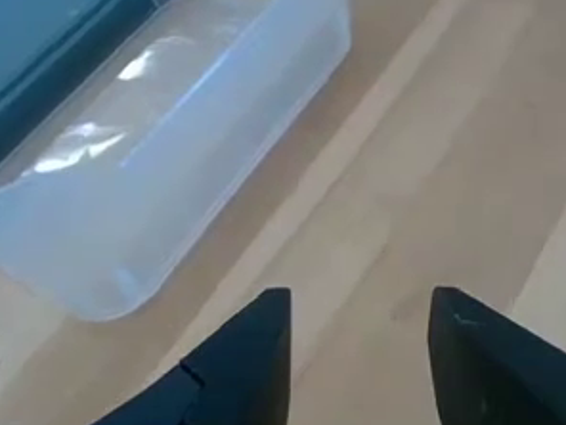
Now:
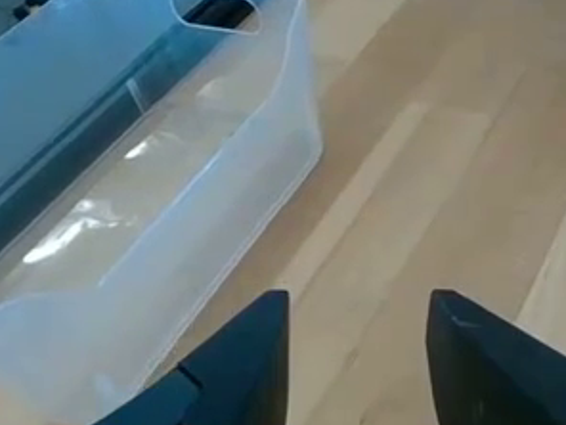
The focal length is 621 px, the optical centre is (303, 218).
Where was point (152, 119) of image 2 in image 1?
[166, 14]
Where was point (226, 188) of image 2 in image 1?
[249, 76]
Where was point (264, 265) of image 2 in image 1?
[286, 166]
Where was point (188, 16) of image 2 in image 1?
out of view
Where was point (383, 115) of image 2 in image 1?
[415, 8]
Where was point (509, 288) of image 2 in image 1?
[551, 185]
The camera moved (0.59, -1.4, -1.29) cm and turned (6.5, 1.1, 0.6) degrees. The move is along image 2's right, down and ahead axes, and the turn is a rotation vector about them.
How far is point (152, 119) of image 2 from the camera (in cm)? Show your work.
In image 1: (166, 14)
Lens distortion: small
With the camera's turn undone = (166, 14) rotated by (-6.5, -1.1, -0.6) degrees = (156, 90)
Shift in y = 90 − 119 = -29 px
Pixels from centre = 90 − 218 = -128 px
Depth = (focal length × move down − pixels from centre × move ahead) ÷ shift = (621 × (-1.4) − (-128) × (-1.29)) ÷ (-29) = (-869.4 − 165.12) ÷ (-29) = -1034.52 ÷ (-29) = 35.7 cm
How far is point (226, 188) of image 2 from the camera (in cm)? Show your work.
In image 1: (249, 76)
Lens distortion: small
With the camera's turn undone = (249, 76) rotated by (-6.5, -1.1, -0.6) degrees = (237, 149)
Shift in y = 149 − 188 = -39 px
Pixels from centre = 149 − 218 = -69 px
Depth = (focal length × move down − pixels from centre × move ahead) ÷ shift = (621 × (-1.4) − (-69) × (-1.29)) ÷ (-39) = (-869.4 − 89.01) ÷ (-39) = -958.41 ÷ (-39) = 24.6 cm
